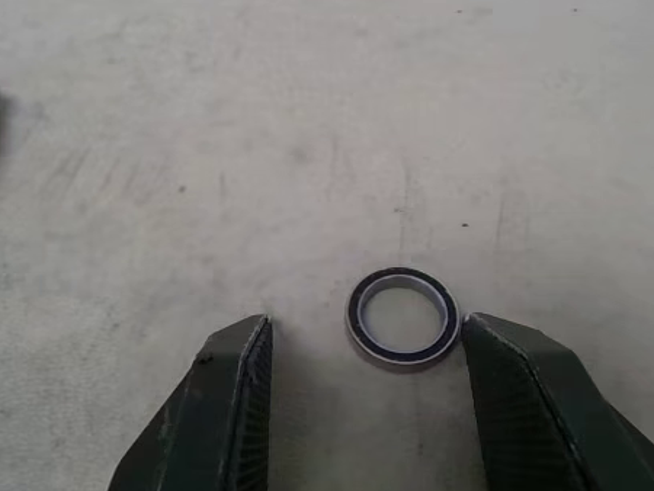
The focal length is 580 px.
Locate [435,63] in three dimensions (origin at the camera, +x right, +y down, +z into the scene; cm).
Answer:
(2.8, -4.7, 15.1)

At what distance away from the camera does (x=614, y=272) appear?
11.4 centimetres

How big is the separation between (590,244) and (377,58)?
0.234 ft

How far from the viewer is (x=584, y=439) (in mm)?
62

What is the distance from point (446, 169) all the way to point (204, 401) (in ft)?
0.270

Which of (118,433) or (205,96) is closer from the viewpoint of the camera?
(118,433)

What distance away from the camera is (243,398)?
0.069 metres

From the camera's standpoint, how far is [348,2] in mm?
167

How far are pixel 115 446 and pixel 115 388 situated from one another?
0.010 m

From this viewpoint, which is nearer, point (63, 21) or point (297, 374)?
point (297, 374)

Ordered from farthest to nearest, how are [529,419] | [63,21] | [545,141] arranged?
1. [63,21]
2. [545,141]
3. [529,419]

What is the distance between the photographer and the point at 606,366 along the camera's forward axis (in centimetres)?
10.2

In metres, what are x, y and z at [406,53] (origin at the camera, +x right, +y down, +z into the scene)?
(0.021, -0.050, 0.153)

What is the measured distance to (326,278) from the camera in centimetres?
11.1

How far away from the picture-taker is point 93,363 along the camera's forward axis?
9.8 cm

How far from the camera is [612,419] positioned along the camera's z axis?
6.5 centimetres

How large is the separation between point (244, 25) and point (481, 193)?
8.2cm

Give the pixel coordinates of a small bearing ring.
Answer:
[401,317]
